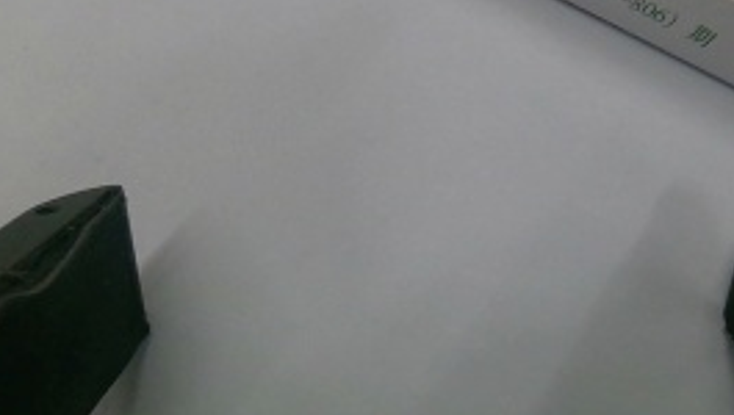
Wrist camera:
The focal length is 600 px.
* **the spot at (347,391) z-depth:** 0.093 m
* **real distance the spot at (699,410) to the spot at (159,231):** 0.092 m
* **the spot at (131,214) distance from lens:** 0.105 m
